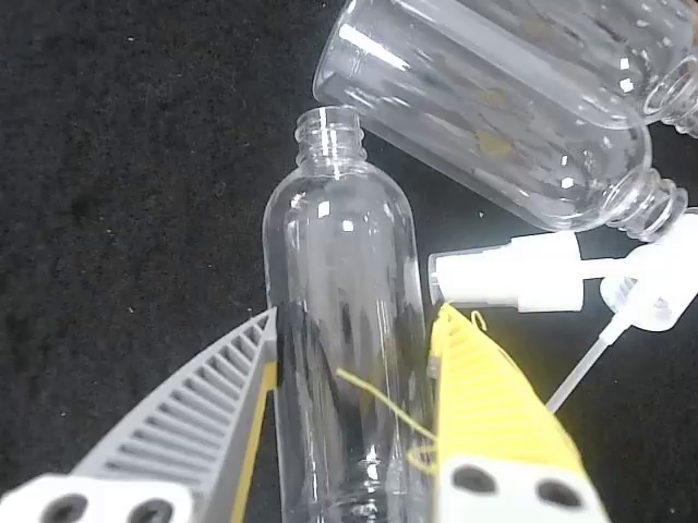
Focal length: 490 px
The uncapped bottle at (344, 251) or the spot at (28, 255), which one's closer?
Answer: The uncapped bottle at (344, 251).
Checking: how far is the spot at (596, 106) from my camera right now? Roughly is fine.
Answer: 6 inches.
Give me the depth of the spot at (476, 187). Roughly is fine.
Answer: 6 inches.
